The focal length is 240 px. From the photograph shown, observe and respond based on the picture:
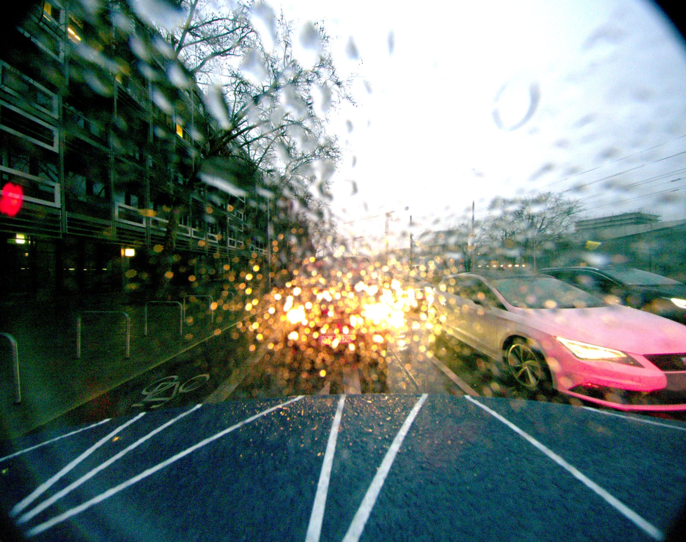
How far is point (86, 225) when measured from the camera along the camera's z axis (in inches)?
517

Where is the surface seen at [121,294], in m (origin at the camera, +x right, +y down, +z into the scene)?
(-14.68, 1.34, 15.86)

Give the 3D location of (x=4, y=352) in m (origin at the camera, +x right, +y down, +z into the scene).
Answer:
(-7.06, 1.64, 5.00)

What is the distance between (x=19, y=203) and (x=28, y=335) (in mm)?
8526

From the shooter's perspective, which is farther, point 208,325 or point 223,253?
point 223,253

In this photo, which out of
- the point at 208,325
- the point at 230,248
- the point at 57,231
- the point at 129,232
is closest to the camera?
the point at 208,325

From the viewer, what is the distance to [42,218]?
410 inches

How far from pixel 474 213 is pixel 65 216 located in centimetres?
2340

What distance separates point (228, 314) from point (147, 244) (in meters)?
11.0

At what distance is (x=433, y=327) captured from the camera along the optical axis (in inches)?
213

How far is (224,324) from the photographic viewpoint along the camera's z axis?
7.94m

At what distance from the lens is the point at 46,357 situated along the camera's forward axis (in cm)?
481

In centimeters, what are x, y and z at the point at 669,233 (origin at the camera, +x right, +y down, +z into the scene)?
(4075, -511, 3023)

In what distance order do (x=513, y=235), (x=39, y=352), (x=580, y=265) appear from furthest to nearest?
1. (x=513, y=235)
2. (x=580, y=265)
3. (x=39, y=352)

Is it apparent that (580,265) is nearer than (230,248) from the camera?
No

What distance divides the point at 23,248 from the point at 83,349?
16.8 meters

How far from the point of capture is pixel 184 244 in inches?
789

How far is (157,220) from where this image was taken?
672 inches

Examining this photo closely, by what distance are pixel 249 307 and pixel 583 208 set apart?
7620 cm

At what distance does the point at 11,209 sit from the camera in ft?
32.9

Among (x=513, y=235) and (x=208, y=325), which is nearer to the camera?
(x=208, y=325)

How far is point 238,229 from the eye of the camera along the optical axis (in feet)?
104

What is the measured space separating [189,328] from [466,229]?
76.2 m
